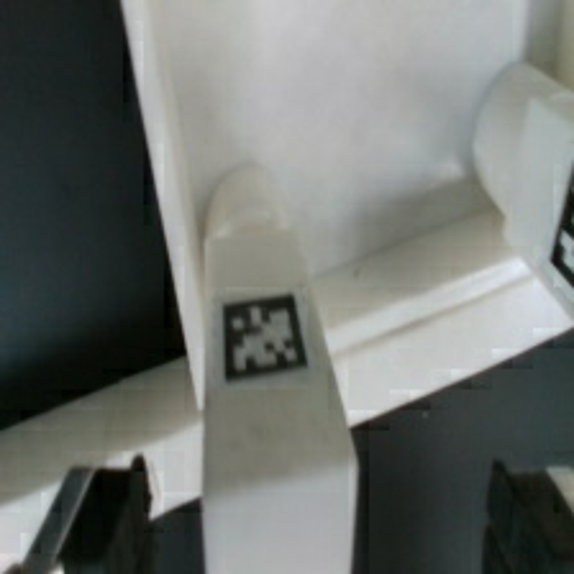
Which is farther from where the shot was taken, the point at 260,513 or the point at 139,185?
the point at 139,185

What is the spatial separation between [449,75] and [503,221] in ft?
0.144

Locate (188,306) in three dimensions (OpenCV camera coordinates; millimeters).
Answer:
(-35, 5, 138)

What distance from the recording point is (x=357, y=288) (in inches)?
6.53

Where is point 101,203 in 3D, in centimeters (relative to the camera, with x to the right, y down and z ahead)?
(-7.2, -1.7, 15.4)

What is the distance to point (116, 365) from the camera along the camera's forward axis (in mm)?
172

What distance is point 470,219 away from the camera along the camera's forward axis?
0.588 feet

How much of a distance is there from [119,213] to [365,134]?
0.098 metres

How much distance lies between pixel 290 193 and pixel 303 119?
0.017 meters

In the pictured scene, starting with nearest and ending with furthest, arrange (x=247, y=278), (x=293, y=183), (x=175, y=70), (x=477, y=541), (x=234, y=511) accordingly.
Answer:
(x=234, y=511)
(x=247, y=278)
(x=175, y=70)
(x=293, y=183)
(x=477, y=541)

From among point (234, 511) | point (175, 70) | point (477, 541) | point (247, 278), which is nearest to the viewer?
point (234, 511)

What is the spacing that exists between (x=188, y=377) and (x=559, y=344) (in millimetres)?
194

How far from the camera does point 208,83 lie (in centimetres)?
14.5

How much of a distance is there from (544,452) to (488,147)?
13.7 centimetres

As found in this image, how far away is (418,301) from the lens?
0.518ft

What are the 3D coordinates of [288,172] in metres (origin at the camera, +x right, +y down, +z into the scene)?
(-0.001, -0.024, 0.160)

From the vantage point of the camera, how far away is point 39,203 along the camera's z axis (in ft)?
0.490

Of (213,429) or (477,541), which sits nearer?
(213,429)

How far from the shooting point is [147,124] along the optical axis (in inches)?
4.67

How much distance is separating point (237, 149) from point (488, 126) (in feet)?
0.329

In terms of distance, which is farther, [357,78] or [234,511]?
[357,78]

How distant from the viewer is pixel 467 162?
6.84 inches

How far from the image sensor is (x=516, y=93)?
155 millimetres
